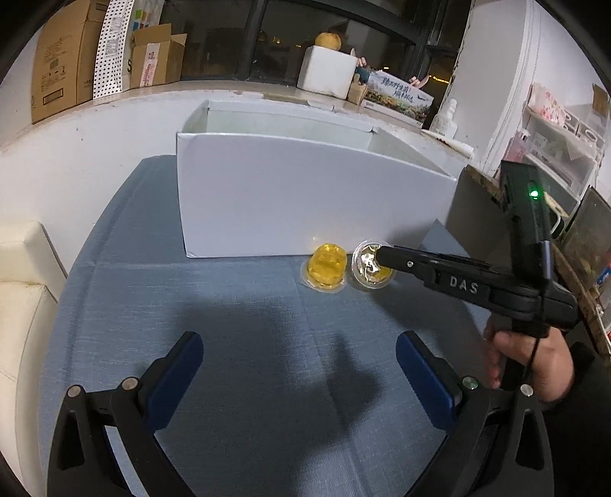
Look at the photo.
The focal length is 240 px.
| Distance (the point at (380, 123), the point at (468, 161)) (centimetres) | 36.8 |
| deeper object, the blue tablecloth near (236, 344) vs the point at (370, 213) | point at (370, 213) |
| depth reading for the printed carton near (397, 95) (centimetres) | 62.2 |
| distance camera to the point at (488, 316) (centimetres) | 24.8 |
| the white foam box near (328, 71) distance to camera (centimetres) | 58.5 |
